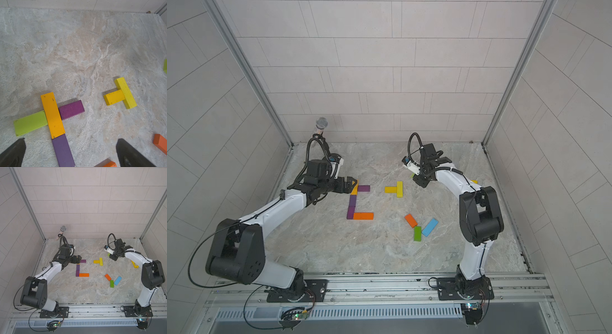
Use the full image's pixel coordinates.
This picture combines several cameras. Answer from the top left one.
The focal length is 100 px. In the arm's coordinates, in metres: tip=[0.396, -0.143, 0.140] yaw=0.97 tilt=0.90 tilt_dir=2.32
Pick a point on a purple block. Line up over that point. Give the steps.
Purple block: pixel (71, 109)
Going straight down, the gripper lands at: (56, 136)
Gap right in the picture ≈ 0.030 m
Gap up in the picture ≈ 0.051 m
Picture right, in the arm's axes = (cos(yaw), sin(yaw)) = (cos(0.97), sin(0.97)) = (0.565, 0.825)
Picture up, in the arm's axes = (-sin(yaw), cos(yaw)) = (-0.825, 0.565)
Move = gap right × picture right + gap up × picture up = 0.030 × (0.565, 0.825) + 0.051 × (-0.825, 0.565) = (-0.025, 0.054) m
Target = tip + move = (0.396, -0.143) + (-0.025, 0.054) = (0.371, -0.089) m
Distance to move = √((-0.025)² + 0.054²) = 0.060 m
Lined up to begin with (within 0.02 m)? 0.060 ≥ 0.02, so no
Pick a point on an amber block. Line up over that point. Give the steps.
Amber block: pixel (52, 114)
Going straight down, the gripper lands at: (56, 136)
Gap right in the picture ≈ -0.012 m
Gap up in the picture ≈ 0.039 m
Picture right, in the arm's axes = (cos(yaw), sin(yaw)) = (cos(0.97), sin(0.97)) = (0.565, 0.825)
Picture up, in the arm's axes = (-sin(yaw), cos(yaw)) = (-0.825, 0.565)
Move = gap right × picture right + gap up × picture up = -0.012 × (0.565, 0.825) + 0.039 × (-0.825, 0.565) = (-0.039, 0.012) m
Target = tip + move = (0.396, -0.143) + (-0.039, 0.012) = (0.357, -0.131) m
Distance to move = √((-0.039)² + 0.012²) = 0.041 m
Lined up to begin with (within 0.02 m)? 0.041 ≥ 0.02, so no
